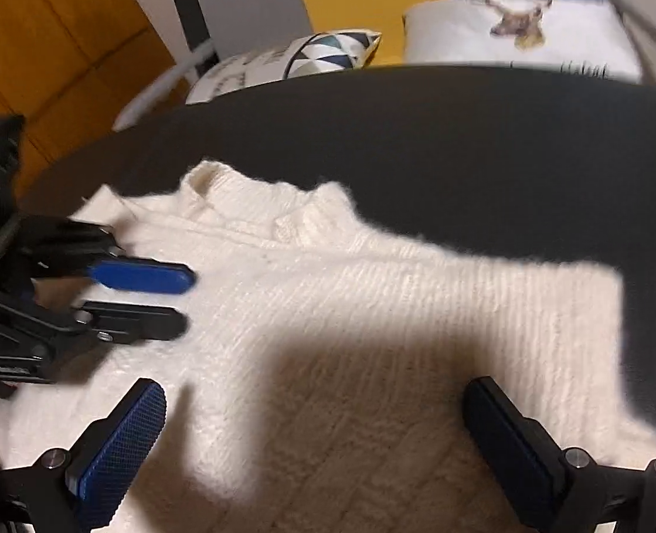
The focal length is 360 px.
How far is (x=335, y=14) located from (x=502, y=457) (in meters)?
0.998

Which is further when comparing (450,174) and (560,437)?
(450,174)

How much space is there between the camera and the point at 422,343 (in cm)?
13.0

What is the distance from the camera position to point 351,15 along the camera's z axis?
30.34 inches

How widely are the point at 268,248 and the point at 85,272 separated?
11.0cm

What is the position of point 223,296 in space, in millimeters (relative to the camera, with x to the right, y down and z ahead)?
(-52, 15, 176)

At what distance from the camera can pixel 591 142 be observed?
206 millimetres

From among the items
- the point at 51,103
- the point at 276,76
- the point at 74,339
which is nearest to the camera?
the point at 74,339

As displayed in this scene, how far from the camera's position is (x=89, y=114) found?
1093 mm

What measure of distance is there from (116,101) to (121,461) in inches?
61.07

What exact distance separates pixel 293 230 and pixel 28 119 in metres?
1.317

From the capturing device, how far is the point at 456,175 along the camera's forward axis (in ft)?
0.750

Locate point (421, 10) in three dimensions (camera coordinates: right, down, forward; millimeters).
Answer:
(210, -561, 637)

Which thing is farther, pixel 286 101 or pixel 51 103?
pixel 51 103

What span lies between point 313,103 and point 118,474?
370 mm

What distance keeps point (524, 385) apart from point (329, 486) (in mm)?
73

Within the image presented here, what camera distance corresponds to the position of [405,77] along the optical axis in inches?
13.28

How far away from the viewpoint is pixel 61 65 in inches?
36.87

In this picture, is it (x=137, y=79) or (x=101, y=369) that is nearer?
(x=101, y=369)

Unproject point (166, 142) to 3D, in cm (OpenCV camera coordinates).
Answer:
(-22.8, -17.9, 46.3)

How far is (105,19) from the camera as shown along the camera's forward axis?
3.408 feet

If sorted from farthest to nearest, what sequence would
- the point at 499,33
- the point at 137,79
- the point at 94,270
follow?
the point at 137,79 → the point at 499,33 → the point at 94,270

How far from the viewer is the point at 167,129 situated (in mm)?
500
